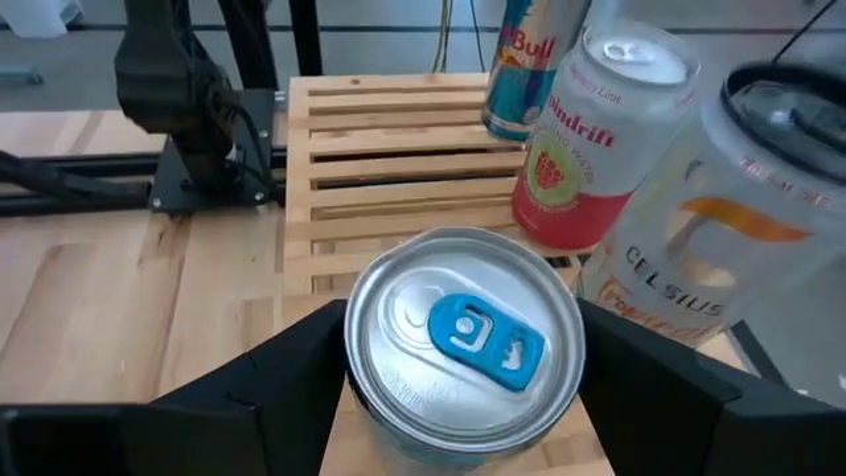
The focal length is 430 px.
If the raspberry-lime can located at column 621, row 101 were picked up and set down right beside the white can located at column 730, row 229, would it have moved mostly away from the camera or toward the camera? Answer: Toward the camera
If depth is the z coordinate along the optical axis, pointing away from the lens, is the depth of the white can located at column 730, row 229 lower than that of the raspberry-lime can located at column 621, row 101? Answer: Yes
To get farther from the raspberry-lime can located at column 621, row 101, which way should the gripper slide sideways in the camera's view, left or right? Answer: Left
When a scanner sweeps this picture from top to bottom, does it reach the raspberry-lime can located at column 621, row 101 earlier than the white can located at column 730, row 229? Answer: Yes
